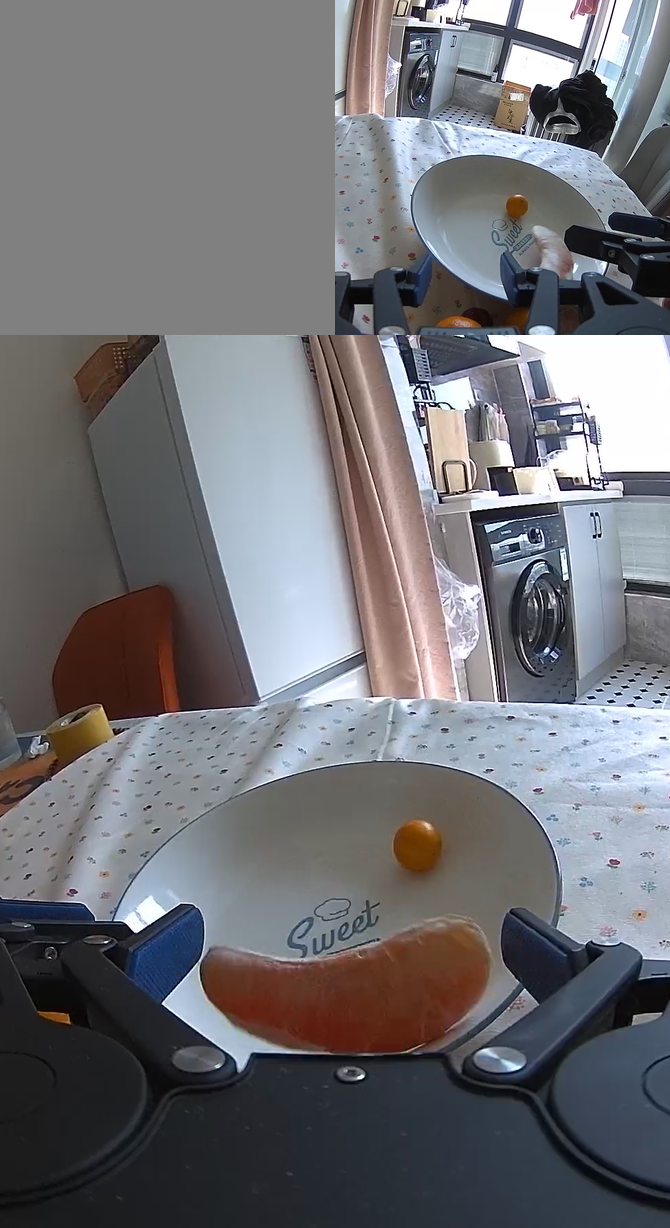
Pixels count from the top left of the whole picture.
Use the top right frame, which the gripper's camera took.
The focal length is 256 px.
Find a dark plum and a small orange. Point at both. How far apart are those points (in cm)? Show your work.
Dark plum: pixel (478, 314), depth ≈ 17.5 cm
Small orange: pixel (517, 205), depth ≈ 28.2 cm
Gap in the image plane ≈ 9.1 cm
Depth gap = 28.2 − 17.5 = 10.7 cm
Distance = √(gap in the image plane² + depth gap²) = √(9.1² + 10.7²) = 14.0 cm
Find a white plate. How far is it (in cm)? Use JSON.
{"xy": [435, 216], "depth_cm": 24.6}
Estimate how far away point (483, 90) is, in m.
2.64
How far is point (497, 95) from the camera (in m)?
2.62
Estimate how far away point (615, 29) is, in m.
1.50
